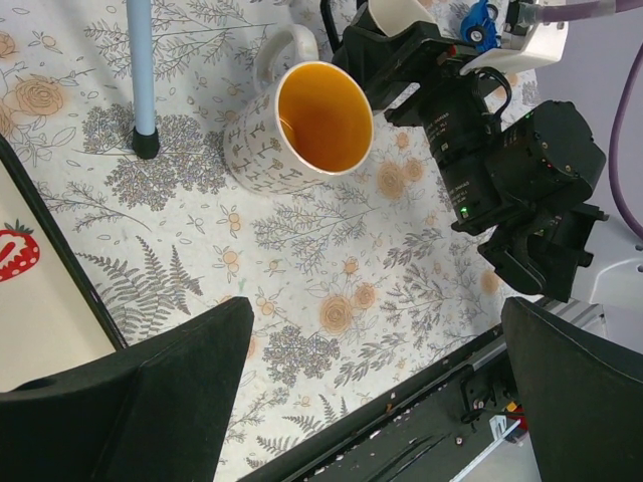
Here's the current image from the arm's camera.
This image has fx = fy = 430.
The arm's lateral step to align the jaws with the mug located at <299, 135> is 8.2 cm left.
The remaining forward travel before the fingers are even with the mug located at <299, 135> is 27.0 cm.
